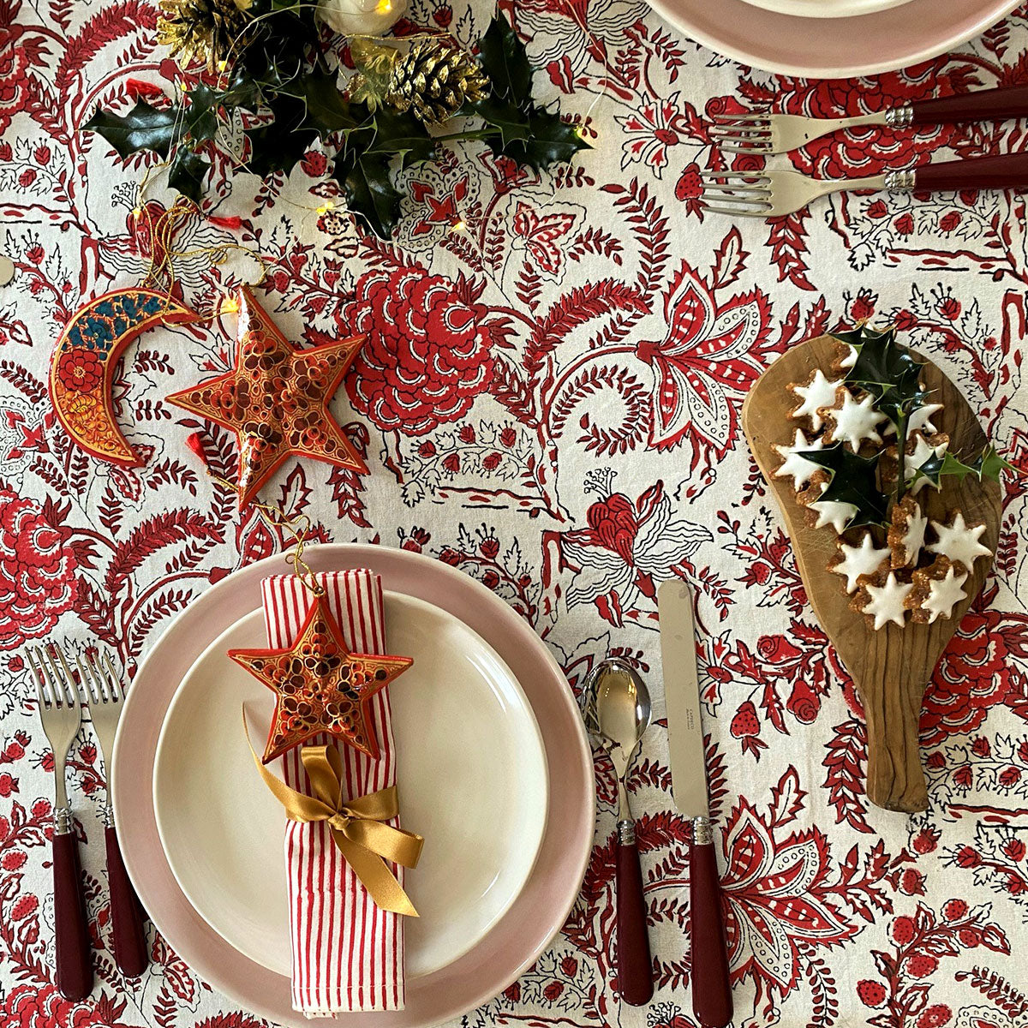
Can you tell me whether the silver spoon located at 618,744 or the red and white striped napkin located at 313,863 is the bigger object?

The red and white striped napkin

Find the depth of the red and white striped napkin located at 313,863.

754 mm

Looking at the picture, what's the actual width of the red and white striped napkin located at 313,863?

59 mm

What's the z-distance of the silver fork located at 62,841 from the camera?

803 mm

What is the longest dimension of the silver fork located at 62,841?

206 mm

